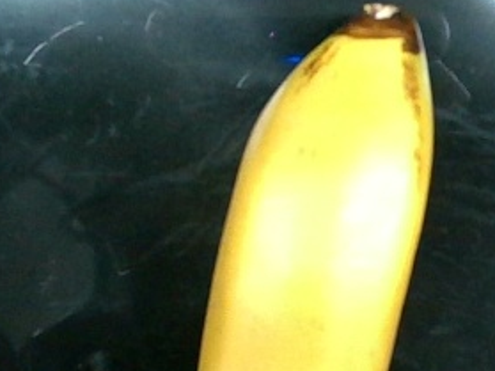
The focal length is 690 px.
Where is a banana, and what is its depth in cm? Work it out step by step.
Position in the image: (313, 311)
Edges: (207, 310), (394, 345)
Size in the image = sqrt((394 - 207)^2 + (345 - 310)^2) = 190 px
Physical size ≈ 3.2 cm
Distance from the camera = focal length * physical size / size in the image = 690 * 3.2 / 190 = 11.6 cm
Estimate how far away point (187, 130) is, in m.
0.145
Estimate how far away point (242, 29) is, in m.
0.140
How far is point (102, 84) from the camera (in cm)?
14.2
